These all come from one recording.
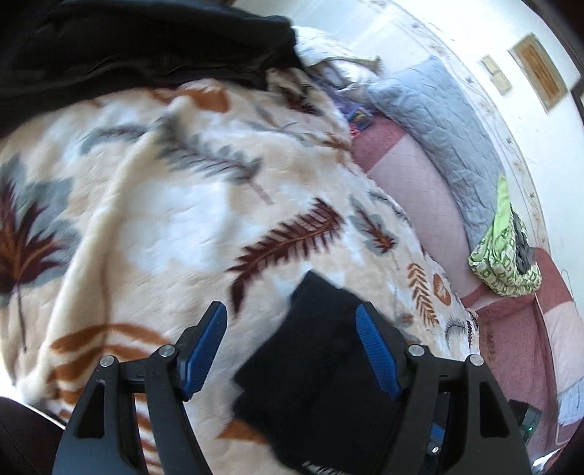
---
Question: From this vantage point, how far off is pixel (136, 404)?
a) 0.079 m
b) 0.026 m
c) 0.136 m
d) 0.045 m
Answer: a

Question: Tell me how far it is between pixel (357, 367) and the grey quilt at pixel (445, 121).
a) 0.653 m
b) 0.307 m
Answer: a

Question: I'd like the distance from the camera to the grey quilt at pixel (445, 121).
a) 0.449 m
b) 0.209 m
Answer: a

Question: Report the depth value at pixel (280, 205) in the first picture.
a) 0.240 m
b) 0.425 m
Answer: a

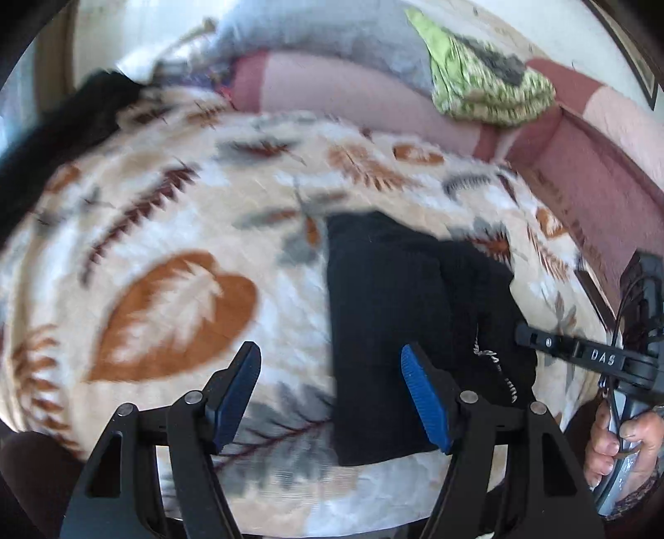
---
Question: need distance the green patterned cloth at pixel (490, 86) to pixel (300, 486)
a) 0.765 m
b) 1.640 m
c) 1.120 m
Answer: a

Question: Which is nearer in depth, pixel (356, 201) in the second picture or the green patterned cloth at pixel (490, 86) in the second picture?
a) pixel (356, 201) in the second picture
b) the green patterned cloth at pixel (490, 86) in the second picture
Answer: a

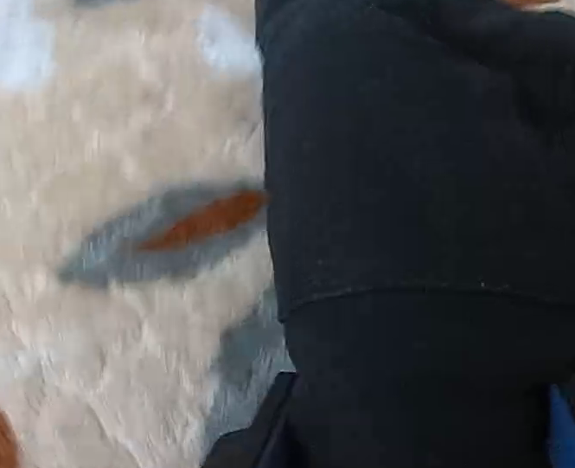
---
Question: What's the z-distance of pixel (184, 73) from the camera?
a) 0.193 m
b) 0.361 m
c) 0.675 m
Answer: a

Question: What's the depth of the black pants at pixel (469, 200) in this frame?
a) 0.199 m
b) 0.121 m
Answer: b

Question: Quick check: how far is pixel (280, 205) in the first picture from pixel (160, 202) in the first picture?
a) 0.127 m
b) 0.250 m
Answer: a

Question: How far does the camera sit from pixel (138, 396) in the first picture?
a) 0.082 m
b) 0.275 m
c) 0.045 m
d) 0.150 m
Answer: a

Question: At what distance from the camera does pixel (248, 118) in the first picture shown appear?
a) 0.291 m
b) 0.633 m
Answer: a

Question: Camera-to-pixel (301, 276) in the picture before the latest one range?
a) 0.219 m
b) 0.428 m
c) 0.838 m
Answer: a

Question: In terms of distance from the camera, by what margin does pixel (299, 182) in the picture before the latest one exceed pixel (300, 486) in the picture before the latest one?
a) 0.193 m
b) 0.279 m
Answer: a

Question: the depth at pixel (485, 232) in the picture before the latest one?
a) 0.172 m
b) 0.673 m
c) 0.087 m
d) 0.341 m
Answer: d

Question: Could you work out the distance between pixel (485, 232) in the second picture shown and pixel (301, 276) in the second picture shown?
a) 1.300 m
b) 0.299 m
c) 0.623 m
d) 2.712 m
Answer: b

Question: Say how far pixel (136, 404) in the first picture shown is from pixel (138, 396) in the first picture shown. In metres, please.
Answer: 0.005 m

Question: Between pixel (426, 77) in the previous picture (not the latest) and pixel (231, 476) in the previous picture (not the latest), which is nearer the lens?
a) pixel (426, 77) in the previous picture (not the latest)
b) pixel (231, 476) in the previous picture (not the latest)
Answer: b

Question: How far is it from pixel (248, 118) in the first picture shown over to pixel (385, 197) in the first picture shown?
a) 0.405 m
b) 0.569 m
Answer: a

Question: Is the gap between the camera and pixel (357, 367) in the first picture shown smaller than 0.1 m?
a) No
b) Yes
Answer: a

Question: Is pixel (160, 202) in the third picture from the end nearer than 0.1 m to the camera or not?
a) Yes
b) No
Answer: b

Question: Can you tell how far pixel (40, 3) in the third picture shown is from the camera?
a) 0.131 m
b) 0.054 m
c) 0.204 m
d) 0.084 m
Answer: c

